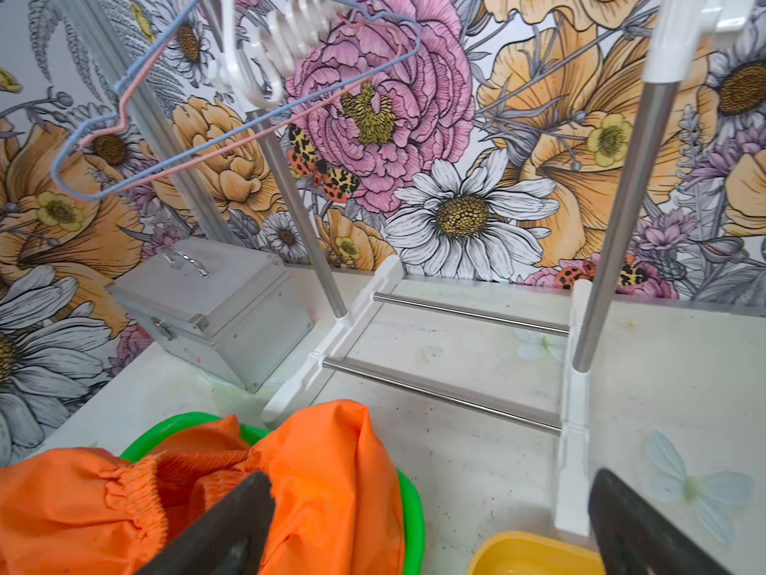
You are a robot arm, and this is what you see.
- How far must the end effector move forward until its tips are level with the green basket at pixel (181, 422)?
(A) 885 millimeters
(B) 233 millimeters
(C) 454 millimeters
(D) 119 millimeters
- (B) 233 millimeters
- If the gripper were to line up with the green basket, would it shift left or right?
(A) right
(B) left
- (B) left
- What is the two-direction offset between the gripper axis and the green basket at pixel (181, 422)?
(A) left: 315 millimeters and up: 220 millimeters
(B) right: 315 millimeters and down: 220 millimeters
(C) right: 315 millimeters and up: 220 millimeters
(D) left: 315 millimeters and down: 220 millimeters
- (D) left: 315 millimeters and down: 220 millimeters
